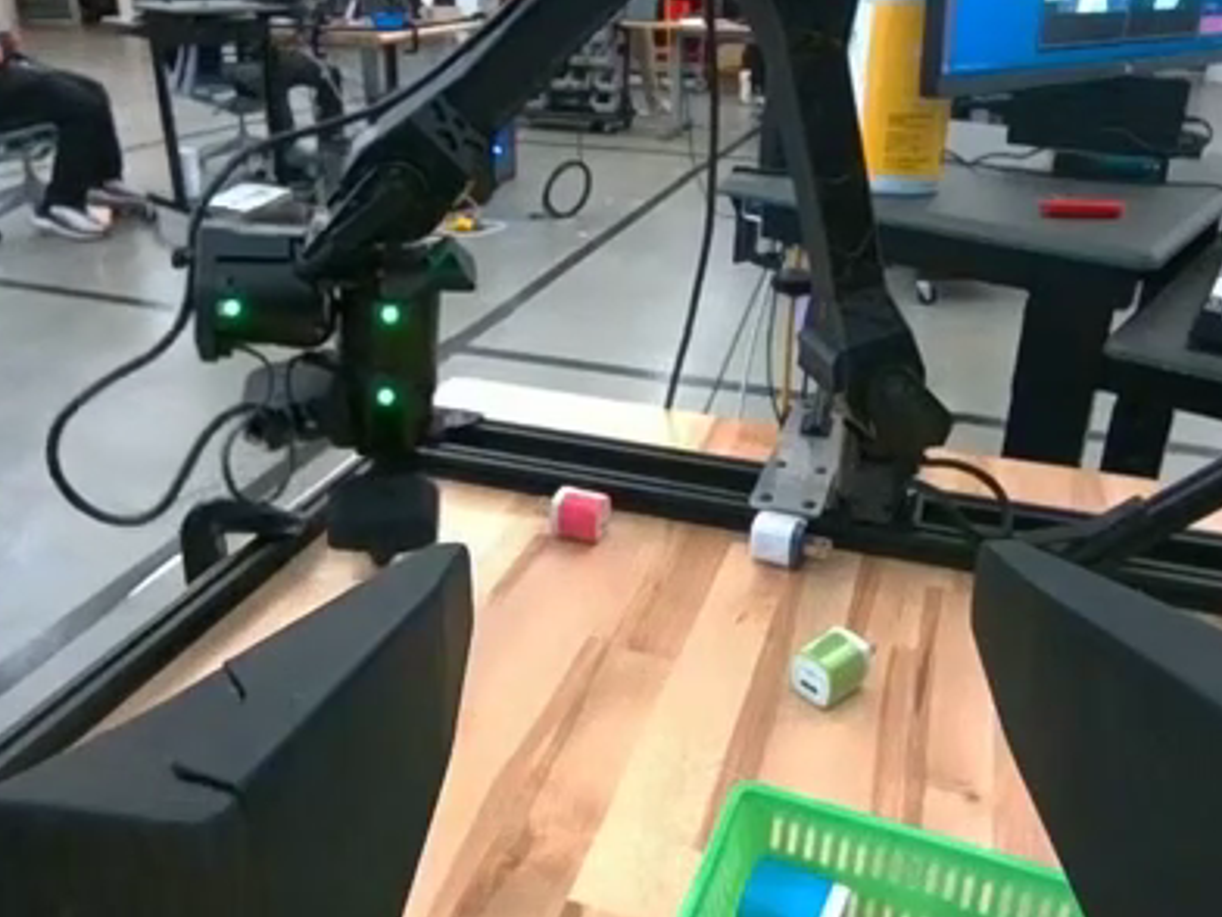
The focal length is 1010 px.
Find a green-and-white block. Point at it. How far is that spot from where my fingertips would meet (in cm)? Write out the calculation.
Where the fingertips would meet: at (729, 578), depth ≈ 11.0 cm
Green-and-white block: at (833, 665), depth ≈ 54.4 cm
Forward = object depth - fingertip depth = 54.4 - 11.0 = 43.4 cm
Right of the fingertips ≈ 9.7 cm
Down from the fingertips ≈ 12.3 cm
Distance = √(forward² + right² + down²) = √(43.4² + 9.7² + 12.3²) = 46.1 cm
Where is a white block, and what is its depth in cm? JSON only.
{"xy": [780, 541], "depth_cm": 66.4}
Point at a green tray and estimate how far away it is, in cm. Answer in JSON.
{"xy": [880, 878], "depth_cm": 40.5}
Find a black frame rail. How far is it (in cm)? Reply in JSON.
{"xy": [600, 453], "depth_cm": 79.1}
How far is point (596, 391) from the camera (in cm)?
308.8
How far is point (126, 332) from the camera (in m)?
3.487
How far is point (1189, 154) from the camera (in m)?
1.217
